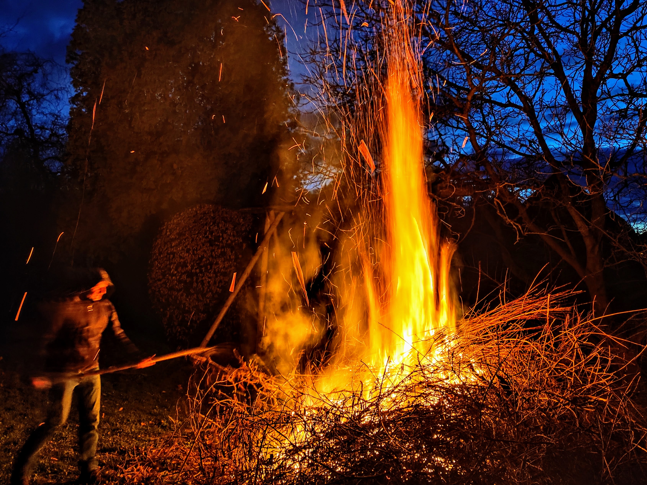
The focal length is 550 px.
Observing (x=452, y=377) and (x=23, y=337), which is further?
(x=23, y=337)

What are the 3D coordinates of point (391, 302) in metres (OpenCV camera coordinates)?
(0.61, 0.54, 5.01)

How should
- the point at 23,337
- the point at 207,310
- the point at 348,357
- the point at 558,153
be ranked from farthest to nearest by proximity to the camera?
the point at 23,337 → the point at 207,310 → the point at 558,153 → the point at 348,357

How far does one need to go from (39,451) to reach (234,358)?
2610 mm

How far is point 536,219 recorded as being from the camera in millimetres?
7858

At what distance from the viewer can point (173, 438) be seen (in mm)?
4093

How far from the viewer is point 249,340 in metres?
6.48

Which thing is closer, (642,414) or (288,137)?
(642,414)

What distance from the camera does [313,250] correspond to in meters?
6.58

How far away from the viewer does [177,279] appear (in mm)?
7800

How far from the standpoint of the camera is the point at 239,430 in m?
3.53

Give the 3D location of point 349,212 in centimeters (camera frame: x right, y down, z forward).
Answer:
(30, -36, 652)

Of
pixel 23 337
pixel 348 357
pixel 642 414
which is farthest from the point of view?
pixel 23 337

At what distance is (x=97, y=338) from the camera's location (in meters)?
4.15

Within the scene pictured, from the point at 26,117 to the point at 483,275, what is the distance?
1044cm

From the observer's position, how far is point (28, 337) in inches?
357

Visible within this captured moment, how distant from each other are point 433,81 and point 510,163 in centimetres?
138

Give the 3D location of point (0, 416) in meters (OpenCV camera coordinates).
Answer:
(-3.34, 1.80, 5.66)

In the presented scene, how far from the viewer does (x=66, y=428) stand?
5401 mm

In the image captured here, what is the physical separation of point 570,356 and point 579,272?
2581mm

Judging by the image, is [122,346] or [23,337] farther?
[23,337]

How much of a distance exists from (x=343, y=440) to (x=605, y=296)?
433 centimetres

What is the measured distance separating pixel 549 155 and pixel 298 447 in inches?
171
